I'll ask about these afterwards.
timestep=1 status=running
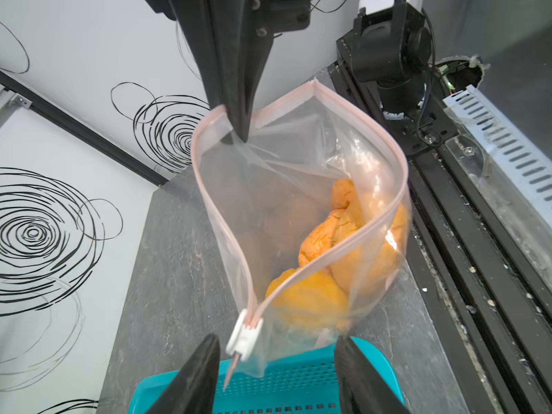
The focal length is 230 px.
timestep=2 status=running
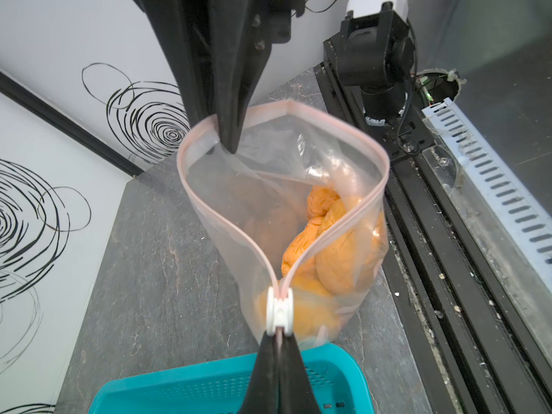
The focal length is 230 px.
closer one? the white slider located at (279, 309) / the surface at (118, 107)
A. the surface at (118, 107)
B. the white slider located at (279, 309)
B. the white slider located at (279, 309)
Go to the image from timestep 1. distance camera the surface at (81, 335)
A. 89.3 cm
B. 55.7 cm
B. 55.7 cm
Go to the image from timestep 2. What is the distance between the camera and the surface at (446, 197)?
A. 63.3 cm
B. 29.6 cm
B. 29.6 cm
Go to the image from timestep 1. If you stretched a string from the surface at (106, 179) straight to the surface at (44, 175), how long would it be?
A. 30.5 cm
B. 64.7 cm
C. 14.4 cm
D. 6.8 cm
C. 14.4 cm
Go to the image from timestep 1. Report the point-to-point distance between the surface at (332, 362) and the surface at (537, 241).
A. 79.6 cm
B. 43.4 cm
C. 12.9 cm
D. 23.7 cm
D. 23.7 cm
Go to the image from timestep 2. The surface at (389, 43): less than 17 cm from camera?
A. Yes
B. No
B. No
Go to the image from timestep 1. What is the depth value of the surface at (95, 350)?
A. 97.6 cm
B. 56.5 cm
B. 56.5 cm
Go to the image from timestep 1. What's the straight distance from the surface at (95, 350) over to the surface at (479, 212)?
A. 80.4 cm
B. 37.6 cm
A. 80.4 cm
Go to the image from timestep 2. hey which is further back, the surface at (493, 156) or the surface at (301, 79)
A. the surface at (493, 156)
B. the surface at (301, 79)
B. the surface at (301, 79)
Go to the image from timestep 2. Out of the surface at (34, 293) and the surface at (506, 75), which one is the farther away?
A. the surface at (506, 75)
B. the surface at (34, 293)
B. the surface at (34, 293)
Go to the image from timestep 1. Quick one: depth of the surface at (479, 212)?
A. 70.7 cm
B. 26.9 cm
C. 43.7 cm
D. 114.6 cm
B. 26.9 cm
